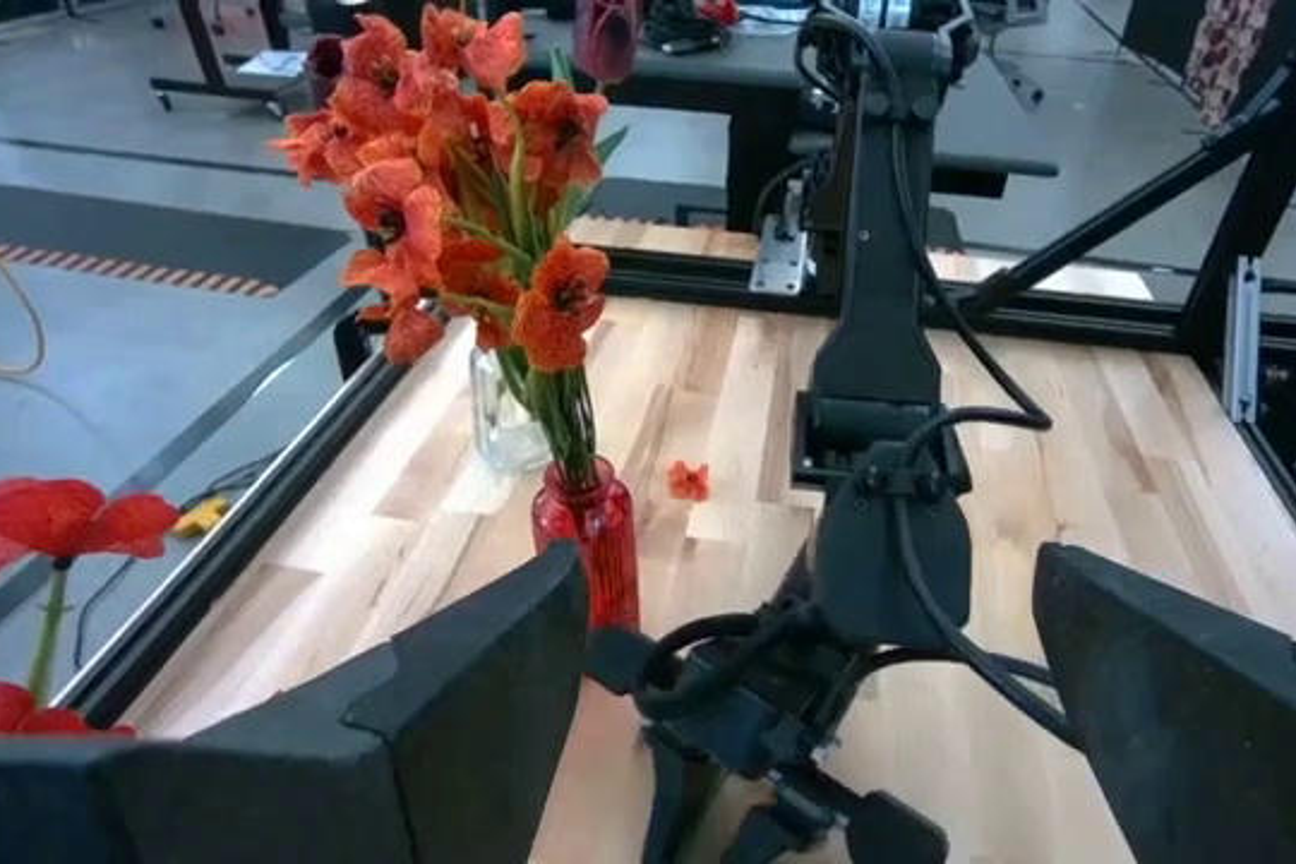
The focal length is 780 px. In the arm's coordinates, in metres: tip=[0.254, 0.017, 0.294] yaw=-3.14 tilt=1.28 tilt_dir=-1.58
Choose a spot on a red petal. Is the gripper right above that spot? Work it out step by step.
Red petal: at (37, 514)
Where the gripper would land: below the image
Error right in the image ~ -0.145 m
Error up in the image ~ 0.031 m
Image right, in the arm's axes = (cos(yaw), sin(yaw)) = (cos(-3.14), sin(-3.14)) = (-1.000, -0.002)
Image up, in the arm's axes = (-sin(yaw), cos(yaw)) = (0.002, -1.000)
Move = error right * image right + error up * image up = -0.145 * (-1.000, -0.002) + 0.031 * (0.002, -1.000) = (0.145, -0.031) m
Target = tip + move = (0.254, 0.017) + (0.145, -0.031) = (0.399, -0.014) m
Length of the move = sqrt(0.145**2 + (-0.031)**2) = 0.148 m
Lined up (within 0.02 m)? 0.148 >= 0.02, so no
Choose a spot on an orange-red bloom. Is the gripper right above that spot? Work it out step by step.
Orange-red bloom: at (560, 308)
Where the gripper would land: below the image
Error right in the image ~ -0.059 m
Error up in the image ~ 0.106 m
Image right, in the arm's axes = (cos(yaw), sin(yaw)) = (cos(-3.14), sin(-3.14)) = (-1.000, -0.002)
Image up, in the arm's axes = (-sin(yaw), cos(yaw)) = (0.002, -1.000)
Move = error right * image right + error up * image up = -0.059 * (-1.000, -0.002) + 0.106 * (0.002, -1.000) = (0.059, -0.106) m
Target = tip + move = (0.254, 0.017) + (0.059, -0.106) = (0.313, -0.089) m
Length of the move = sqrt(0.059**2 + (-0.106)**2) = 0.121 m
Lined up (within 0.02 m)? 0.121 >= 0.02, so no
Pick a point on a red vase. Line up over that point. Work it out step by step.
Red vase: at (577, 514)
Where the gripper would land: below the image
Error right in the image ~ -0.085 m
Error up in the image ~ 0.209 m
Image right, in the arm's axes = (cos(yaw), sin(yaw)) = (cos(-3.14), sin(-3.14)) = (-1.000, -0.002)
Image up, in the arm's axes = (-sin(yaw), cos(yaw)) = (0.002, -1.000)
Move = error right * image right + error up * image up = -0.085 * (-1.000, -0.002) + 0.209 * (0.002, -1.000) = (0.085, -0.209) m
Target = tip + move = (0.254, 0.017) + (0.085, -0.209) = (0.339, -0.192) m
Length of the move = sqrt(0.085**2 + (-0.209)**2) = 0.226 m
Lined up already (within 0.02 m)? 0.226 >= 0.02, so no
